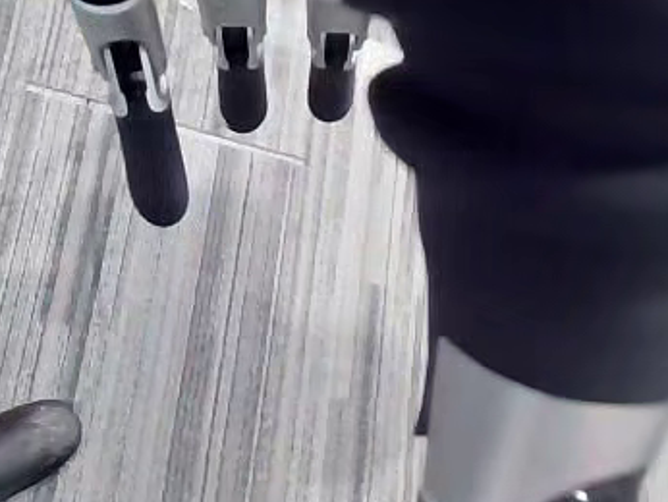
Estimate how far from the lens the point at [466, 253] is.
6.0 cm.
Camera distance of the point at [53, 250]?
56.6 cm.
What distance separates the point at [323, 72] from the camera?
16.7 cm.
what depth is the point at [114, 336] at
58.9 cm.
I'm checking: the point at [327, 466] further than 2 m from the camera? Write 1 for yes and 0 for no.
0
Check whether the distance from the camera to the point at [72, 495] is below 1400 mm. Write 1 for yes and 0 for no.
1
